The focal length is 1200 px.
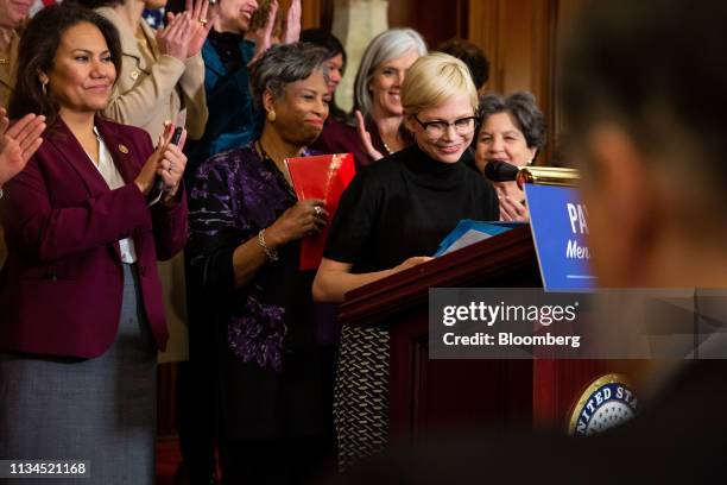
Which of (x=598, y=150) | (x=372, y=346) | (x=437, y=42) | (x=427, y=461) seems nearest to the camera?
(x=427, y=461)

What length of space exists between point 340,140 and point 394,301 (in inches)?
75.6

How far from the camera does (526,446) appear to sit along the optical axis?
589 mm

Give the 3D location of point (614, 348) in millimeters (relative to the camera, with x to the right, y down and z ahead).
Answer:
(315, 133, 1505)

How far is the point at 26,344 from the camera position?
3.05 meters

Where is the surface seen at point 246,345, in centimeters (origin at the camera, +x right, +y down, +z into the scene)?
(-34, 30, 349)

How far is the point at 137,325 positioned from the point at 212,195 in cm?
50

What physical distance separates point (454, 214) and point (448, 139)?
19 cm

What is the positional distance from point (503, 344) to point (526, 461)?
157cm

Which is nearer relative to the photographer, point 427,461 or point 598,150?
point 427,461

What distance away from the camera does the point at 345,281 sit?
9.36ft

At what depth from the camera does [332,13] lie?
5.62m

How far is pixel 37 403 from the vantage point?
122 inches

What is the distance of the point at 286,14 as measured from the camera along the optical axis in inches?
185

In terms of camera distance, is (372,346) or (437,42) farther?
(437,42)

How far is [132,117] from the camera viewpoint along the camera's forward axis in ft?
12.5

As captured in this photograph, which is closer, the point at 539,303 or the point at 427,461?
the point at 427,461

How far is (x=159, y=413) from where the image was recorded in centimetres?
483

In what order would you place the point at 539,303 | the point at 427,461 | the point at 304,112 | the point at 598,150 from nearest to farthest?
the point at 427,461, the point at 598,150, the point at 539,303, the point at 304,112

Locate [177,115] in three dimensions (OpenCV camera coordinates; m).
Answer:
(-0.63, -0.43, 4.07)

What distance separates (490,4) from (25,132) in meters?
3.42

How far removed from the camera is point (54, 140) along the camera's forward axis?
316 cm

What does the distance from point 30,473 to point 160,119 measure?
136cm
